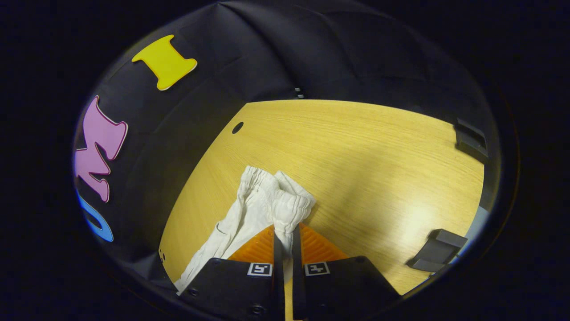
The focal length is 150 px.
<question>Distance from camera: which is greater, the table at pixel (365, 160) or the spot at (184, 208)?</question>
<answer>spot at (184, 208)</answer>
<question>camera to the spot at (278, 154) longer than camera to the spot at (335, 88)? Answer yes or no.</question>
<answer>no</answer>
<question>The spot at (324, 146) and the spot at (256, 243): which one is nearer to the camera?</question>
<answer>spot at (256, 243)</answer>
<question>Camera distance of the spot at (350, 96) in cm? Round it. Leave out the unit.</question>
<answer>53</answer>
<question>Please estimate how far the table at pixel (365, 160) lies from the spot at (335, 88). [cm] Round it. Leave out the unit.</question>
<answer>52</answer>
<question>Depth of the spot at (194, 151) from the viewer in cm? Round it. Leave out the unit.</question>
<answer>49</answer>
